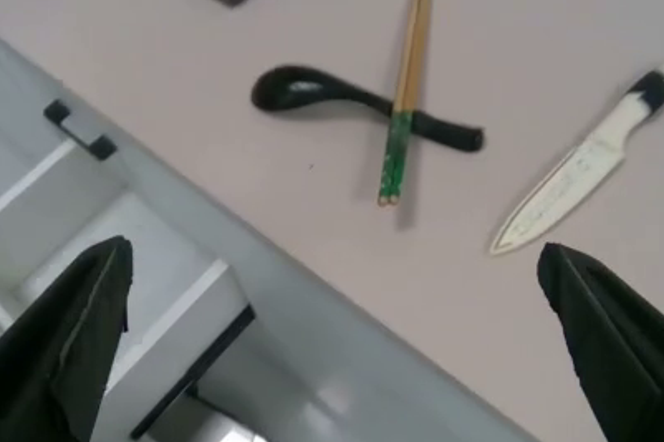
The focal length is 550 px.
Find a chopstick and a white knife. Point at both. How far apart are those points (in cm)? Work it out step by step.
Chopstick: at (413, 50), depth ≈ 41.2 cm
White knife: at (593, 158), depth ≈ 36.8 cm
Offset in the image plane ≈ 14.5 cm
Depth offset = 41.2 - 36.8 = 4.4 cm
Total distance = √(offset in the image plane² + depth offset²) = √(14.5² + 4.4²) = 15.2 cm
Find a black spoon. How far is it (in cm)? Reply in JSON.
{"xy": [295, 86], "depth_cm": 38.3}
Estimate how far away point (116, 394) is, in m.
0.634
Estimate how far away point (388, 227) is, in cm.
35.2
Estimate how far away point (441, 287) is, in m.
0.332
